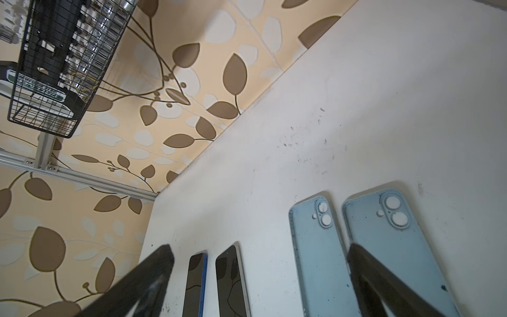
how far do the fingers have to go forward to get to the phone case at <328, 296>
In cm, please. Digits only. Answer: 6.1
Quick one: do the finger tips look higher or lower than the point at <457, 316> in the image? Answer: higher
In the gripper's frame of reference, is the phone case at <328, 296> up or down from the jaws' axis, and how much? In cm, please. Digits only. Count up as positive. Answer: -15.5
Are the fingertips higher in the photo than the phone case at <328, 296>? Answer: yes
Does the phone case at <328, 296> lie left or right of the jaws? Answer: right
